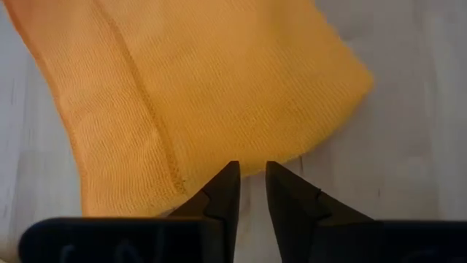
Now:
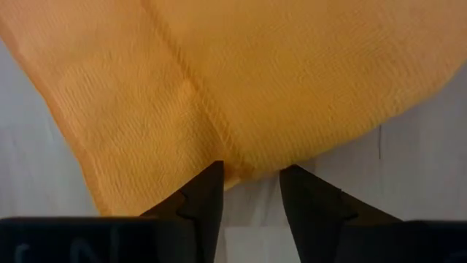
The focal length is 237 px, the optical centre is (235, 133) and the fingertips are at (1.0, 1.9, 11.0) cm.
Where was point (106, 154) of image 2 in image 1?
[98, 174]
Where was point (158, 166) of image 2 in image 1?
[129, 182]
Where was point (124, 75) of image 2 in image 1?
[119, 120]
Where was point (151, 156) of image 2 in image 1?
[125, 175]
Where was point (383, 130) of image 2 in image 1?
[303, 161]
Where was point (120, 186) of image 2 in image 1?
[99, 198]
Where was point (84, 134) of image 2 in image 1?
[88, 159]
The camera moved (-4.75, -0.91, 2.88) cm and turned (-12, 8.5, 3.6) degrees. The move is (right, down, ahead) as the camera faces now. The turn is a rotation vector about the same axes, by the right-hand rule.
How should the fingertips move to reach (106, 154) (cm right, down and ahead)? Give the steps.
Match in image 1: (98, 174)
Lens distortion: small
Corrected for the turn = (98, 174) rotated by (12, -8.5, -3.6) degrees = (51, 136)
Parallax in x = 51 − 106 = -55 px
Pixels from centre = 51 − 235 = -184 px
Depth = (focal length × move right − pixels from centre × move ahead) / parallax = (237 × (-4.75) − (-184) × 2.88) / (-55) = (-1125.75 − (-529.92)) / (-55) = -595.83 / (-55) = 10.8 cm
Right of the camera = (x − centre x) × depth / focal length = (106 − 235) × 10.8 / 237 = -5.9 cm
Down from the camera = (y − centre y) × depth / focal length = (154 − 133) × 10.8 / 237 = 1.0 cm
Offset = (right, down, depth) − fingertips = (-5.9, 1.0, 10.8) − (1.0, 1.9, 11.0) = (-6.9, -0.9, -0.2) cm
Between the fingers? no
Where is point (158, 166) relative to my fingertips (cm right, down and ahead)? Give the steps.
Match in image 1: (129, 182)
Lens distortion: small
Corrected for the turn = (129, 182) rotated by (12, -8.5, -3.6) degrees = (89, 142)
Parallax in x = 89 − 158 = -69 px
Pixels from centre = 89 − 235 = -146 px
Depth = (focal length × move right − pixels from centre × move ahead) / parallax = (237 × (-4.75) − (-146) × 2.88) / (-69) = (-1125.75 − (-420.48)) / (-69) = -705.27 / (-69) = 10.2 cm
Right of the camera = (x − centre x) × depth / focal length = (158 − 235) × 10.2 / 237 = -3.3 cm
Down from the camera = (y − centre y) × depth / focal length = (166 − 133) × 10.2 / 237 = 1.4 cm
Offset = (right, down, depth) − fingertips = (-3.3, 1.4, 10.2) − (1.0, 1.9, 11.0) = (-4.3, -0.5, -0.8) cm
Between the fingers? maybe
